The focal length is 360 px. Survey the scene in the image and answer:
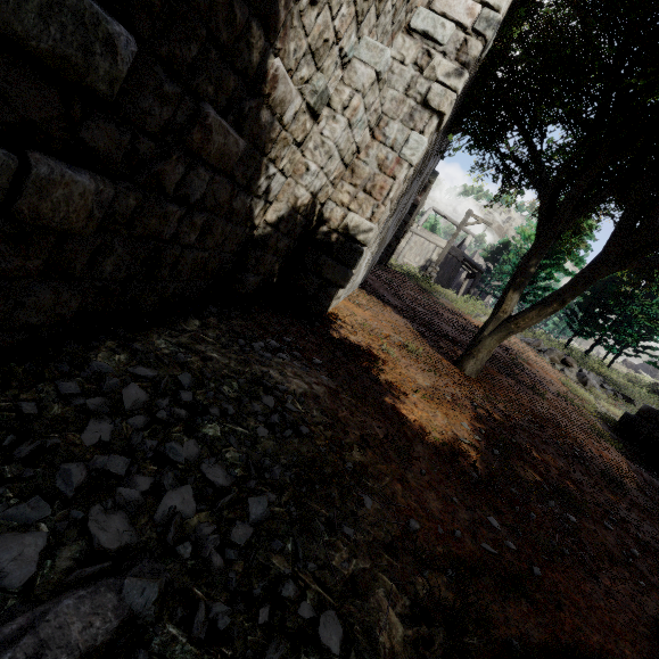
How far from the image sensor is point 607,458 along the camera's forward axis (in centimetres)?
764

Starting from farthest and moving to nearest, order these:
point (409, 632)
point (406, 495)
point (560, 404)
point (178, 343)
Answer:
point (560, 404), point (178, 343), point (406, 495), point (409, 632)

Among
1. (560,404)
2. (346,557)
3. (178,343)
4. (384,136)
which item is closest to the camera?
(346,557)

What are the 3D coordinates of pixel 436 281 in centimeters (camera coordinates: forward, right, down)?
(3232, 955, -429)

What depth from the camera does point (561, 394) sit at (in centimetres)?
1068

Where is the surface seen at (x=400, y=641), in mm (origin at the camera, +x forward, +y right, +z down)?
(2193, 413, 1818)

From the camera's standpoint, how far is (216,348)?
4.03 metres

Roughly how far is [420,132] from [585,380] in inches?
584

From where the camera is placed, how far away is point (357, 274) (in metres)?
8.63

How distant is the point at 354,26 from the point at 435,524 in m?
5.59

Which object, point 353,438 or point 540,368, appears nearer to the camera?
point 353,438

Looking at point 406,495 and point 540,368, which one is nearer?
point 406,495

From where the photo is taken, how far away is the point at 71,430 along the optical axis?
7.67 ft

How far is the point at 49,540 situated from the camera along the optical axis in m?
1.79

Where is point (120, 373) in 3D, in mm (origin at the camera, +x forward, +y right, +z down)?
(2955, -1685, 354)

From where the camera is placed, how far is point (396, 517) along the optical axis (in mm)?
3144

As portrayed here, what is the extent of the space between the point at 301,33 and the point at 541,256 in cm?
644

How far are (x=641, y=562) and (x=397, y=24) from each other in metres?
8.17

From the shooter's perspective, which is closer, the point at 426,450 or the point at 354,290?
the point at 426,450

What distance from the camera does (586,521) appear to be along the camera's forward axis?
4813 millimetres

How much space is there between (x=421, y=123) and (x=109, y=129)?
16.9ft

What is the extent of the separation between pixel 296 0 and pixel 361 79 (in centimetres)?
186

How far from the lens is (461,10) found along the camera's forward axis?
18.4ft
